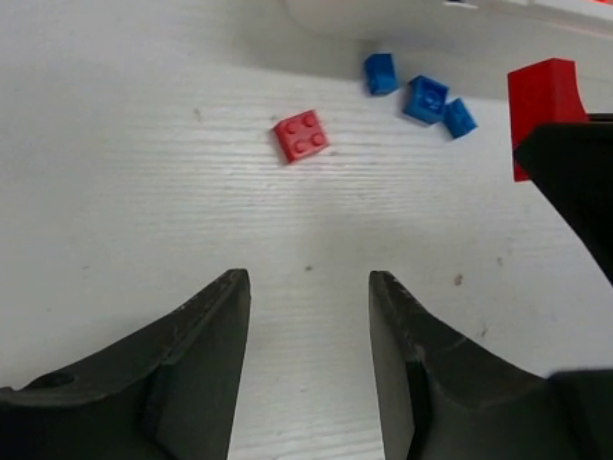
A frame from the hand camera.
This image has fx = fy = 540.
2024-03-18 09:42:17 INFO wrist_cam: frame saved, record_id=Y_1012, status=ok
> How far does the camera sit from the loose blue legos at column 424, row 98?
0.229 metres
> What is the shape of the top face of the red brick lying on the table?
Its top face is roughly square, with round studs on it.
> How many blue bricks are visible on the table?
Three blue bricks
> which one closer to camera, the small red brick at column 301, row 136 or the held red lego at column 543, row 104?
the held red lego
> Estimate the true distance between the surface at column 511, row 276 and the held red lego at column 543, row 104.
0.121 metres
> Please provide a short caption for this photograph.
Toy bricks on a pale surface near black grippers
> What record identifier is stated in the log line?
Y_1012
